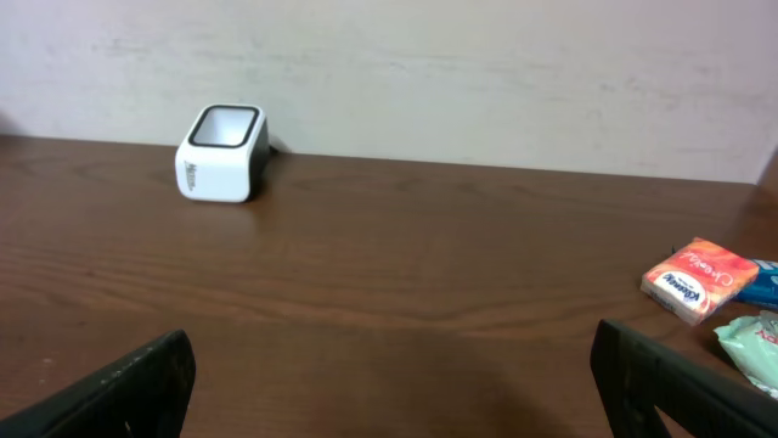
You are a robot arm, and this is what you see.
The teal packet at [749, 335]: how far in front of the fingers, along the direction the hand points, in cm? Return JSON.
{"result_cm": 15.5}
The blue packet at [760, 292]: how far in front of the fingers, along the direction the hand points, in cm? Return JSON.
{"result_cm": 23.0}
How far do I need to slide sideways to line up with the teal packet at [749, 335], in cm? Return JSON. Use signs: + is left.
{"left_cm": -26.5}
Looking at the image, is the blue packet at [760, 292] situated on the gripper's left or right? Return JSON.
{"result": "right"}
